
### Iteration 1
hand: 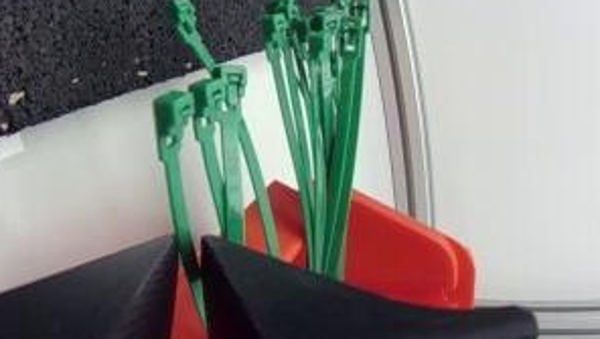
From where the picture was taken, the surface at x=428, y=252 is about 7.2in away.
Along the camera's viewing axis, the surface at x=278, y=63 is 5.6in out.
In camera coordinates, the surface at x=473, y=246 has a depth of 21.1in.

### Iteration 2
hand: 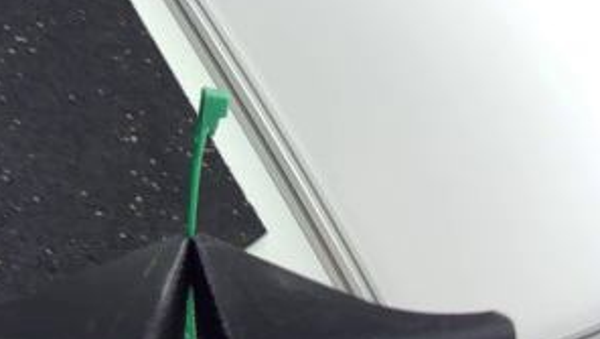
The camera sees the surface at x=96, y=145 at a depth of 17.1in.
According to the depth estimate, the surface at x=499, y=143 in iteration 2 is 21.1in from the camera.
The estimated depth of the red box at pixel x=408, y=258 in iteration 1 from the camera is 7.4in.
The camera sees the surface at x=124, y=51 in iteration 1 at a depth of 6.3in.
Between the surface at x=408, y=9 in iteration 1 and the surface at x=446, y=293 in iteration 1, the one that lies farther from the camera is the surface at x=408, y=9 in iteration 1.
